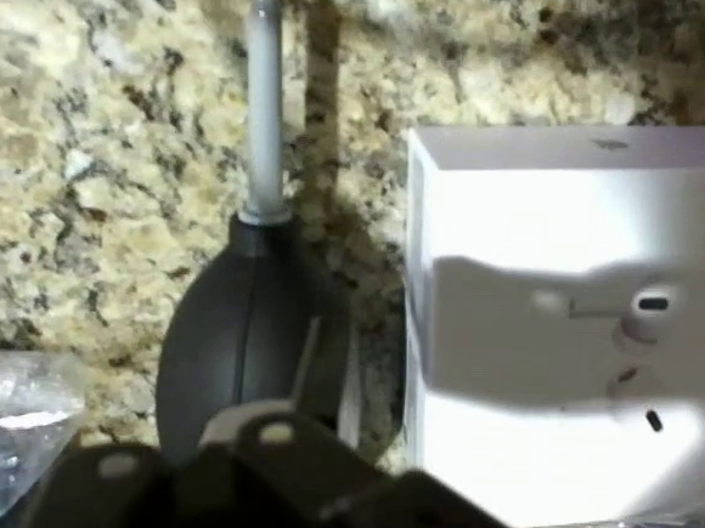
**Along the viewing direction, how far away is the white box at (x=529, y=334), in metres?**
0.216 metres

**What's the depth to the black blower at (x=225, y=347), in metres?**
0.216 metres

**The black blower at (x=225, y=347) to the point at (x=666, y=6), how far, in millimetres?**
149 millimetres

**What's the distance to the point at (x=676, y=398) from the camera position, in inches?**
8.9 inches

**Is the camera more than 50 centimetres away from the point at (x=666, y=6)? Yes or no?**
no

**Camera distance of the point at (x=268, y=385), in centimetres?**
21.7 centimetres

